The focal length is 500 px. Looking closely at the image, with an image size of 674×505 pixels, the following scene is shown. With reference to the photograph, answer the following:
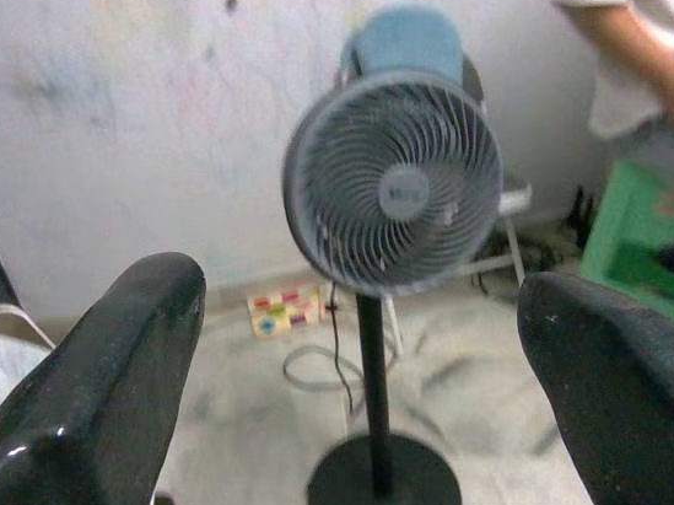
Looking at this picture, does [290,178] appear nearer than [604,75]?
Yes

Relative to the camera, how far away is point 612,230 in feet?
3.634

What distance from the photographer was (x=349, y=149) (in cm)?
54.6

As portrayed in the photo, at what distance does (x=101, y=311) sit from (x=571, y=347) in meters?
0.075

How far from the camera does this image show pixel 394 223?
58.1 centimetres

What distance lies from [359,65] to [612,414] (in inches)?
52.92

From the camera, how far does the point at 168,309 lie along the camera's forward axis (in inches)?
3.09

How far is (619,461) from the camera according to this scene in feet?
0.235

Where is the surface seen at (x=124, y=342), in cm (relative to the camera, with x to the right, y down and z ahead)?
(-2.8, 1.2, 6.6)

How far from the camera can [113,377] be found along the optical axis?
6.1 centimetres

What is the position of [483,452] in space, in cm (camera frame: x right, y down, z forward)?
(29.9, 41.0, 102.0)

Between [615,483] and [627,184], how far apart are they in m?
1.156

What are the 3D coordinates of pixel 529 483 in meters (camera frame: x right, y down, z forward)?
(0.371, 0.445, 0.959)

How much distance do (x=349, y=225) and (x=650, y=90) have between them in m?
0.685

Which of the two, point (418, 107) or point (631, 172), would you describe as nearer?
point (418, 107)

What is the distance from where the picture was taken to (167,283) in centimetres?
8.3

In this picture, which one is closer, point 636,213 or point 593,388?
point 593,388

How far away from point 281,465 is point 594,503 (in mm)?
1035

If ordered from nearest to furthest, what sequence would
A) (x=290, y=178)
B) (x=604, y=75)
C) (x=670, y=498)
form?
(x=670, y=498)
(x=290, y=178)
(x=604, y=75)

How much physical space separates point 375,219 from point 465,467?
2.175 feet

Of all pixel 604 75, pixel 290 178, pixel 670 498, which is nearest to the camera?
pixel 670 498

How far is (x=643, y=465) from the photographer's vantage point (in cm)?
6.7

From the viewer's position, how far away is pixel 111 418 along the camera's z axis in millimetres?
60
